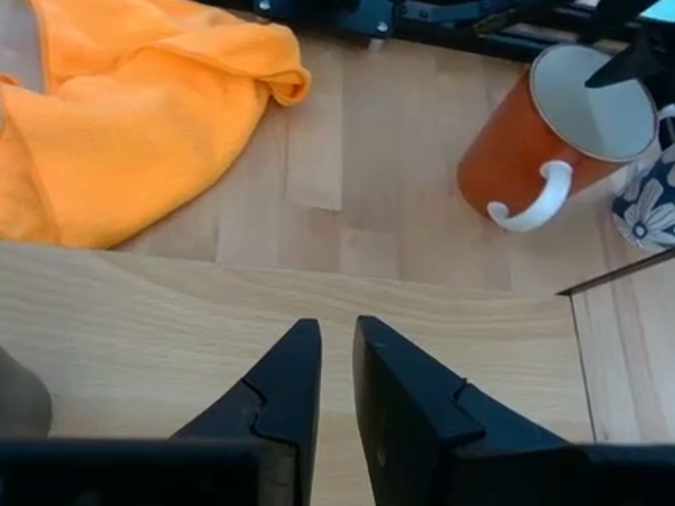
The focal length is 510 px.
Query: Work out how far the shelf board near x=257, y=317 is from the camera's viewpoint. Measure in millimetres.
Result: 312 mm
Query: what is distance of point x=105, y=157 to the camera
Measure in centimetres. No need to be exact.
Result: 34 cm
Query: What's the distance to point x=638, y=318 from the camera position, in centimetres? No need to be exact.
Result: 45 cm
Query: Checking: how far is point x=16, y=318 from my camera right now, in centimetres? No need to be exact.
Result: 27 cm
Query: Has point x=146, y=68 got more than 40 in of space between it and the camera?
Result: No
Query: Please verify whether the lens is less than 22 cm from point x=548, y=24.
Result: No
